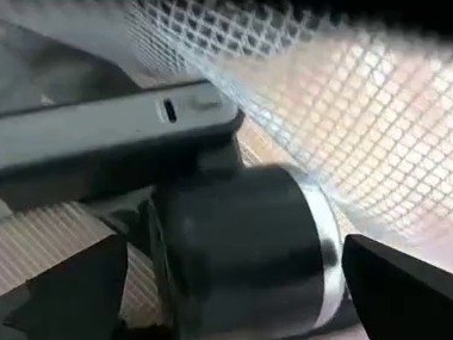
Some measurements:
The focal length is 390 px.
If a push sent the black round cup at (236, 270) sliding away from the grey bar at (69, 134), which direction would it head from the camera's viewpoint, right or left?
right
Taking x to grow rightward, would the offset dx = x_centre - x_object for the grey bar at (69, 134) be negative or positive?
positive
